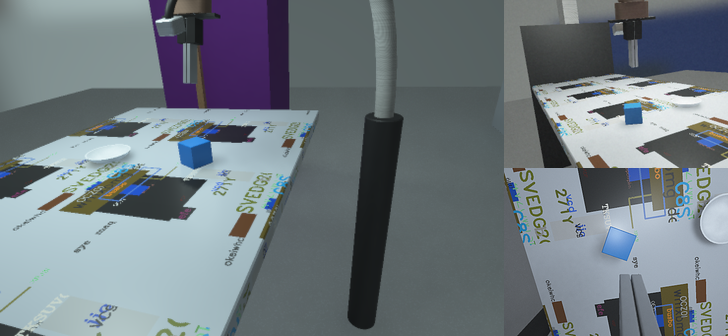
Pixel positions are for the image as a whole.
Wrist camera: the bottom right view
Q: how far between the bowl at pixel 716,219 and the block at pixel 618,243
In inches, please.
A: About 8 inches apart.
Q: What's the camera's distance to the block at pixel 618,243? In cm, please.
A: Roughly 19 centimeters from the viewpoint.
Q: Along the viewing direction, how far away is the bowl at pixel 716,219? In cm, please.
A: I'd estimate 23 centimeters.
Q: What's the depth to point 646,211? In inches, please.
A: Roughly 9 inches.
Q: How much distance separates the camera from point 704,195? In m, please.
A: 0.22 meters from the camera.
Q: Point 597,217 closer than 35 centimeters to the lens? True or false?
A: True.
